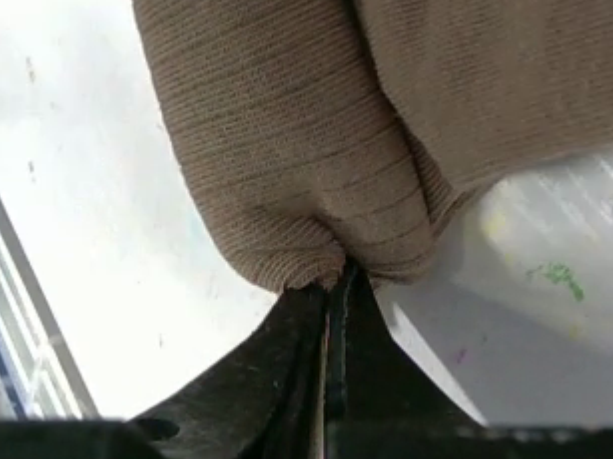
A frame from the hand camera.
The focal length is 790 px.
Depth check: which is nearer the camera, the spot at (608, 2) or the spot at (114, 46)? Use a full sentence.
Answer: Of the spot at (608, 2) and the spot at (114, 46), the camera is closer to the spot at (608, 2).
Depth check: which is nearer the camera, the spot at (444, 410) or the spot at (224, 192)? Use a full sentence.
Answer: Of the spot at (444, 410) and the spot at (224, 192), the camera is closer to the spot at (444, 410).
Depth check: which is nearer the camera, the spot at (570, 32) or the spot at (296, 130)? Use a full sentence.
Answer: Of the spot at (570, 32) and the spot at (296, 130), the camera is closer to the spot at (570, 32).
